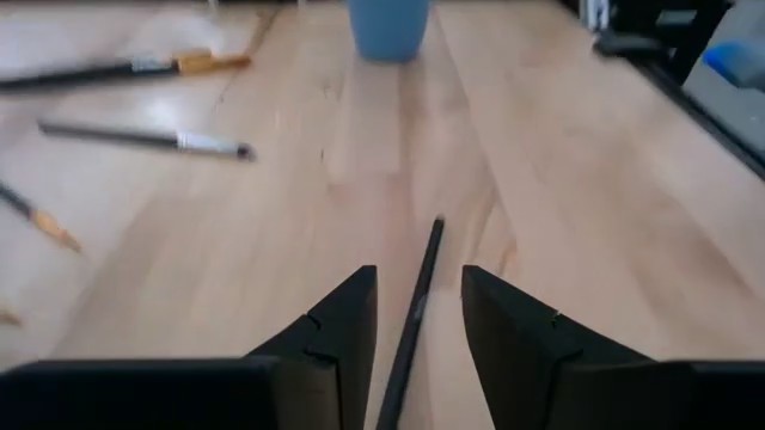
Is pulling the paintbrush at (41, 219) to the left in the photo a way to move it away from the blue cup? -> yes
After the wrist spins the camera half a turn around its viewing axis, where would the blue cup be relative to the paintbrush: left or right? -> left
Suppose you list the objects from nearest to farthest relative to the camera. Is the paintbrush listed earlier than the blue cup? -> yes
